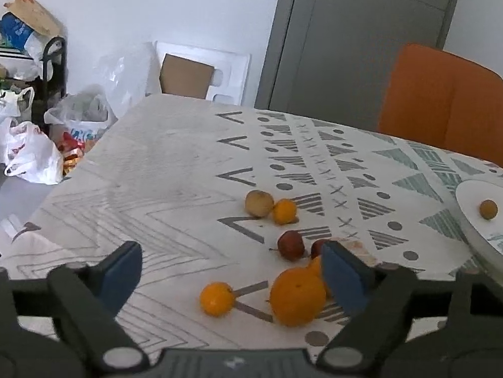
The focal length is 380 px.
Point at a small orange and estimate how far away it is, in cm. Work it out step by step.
Position in the image: (216, 298)
Endpoints: (199, 299), (235, 299)
Span in pixels = 235 - 199 = 36 px
Actual span ≈ 2.5 cm
Distance = focal length * actual span / span in pixels = 380 * 2.5 / 36 = 26.4 cm
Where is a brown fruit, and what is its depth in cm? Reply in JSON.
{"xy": [289, 244], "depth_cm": 31.7}
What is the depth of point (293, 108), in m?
1.88
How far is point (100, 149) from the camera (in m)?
0.42
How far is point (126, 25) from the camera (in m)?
1.71
